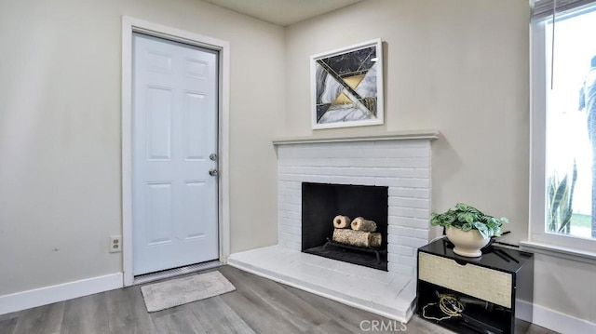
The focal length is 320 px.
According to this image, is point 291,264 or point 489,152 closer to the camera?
point 489,152

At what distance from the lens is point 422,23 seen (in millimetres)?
2480

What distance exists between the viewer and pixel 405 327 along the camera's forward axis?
6.24 ft

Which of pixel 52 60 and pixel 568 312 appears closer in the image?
pixel 568 312

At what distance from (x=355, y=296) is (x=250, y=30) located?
2.62m

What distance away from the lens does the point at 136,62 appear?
2588mm

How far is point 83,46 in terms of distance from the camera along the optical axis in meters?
2.29

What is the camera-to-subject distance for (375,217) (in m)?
3.08

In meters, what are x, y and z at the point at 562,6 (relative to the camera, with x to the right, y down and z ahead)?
(1.54, -0.93, 1.86)

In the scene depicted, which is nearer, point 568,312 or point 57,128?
point 568,312

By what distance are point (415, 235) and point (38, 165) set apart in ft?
8.99

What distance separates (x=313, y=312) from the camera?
208cm

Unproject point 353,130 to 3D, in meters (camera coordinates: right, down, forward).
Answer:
(0.50, -0.33, 2.90)

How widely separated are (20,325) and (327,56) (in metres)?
3.02

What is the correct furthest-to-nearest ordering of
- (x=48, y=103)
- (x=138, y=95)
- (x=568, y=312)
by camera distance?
(x=138, y=95), (x=48, y=103), (x=568, y=312)

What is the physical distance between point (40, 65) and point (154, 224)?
1399mm

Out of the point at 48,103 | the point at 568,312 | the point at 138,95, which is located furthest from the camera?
the point at 138,95

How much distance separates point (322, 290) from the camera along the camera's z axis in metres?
2.34

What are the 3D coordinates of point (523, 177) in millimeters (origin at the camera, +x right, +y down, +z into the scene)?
(1427, 65, 2012)

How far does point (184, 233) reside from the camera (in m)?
2.87

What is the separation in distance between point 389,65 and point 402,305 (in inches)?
72.9

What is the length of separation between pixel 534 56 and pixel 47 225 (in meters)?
3.36

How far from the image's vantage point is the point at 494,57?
2.13 metres
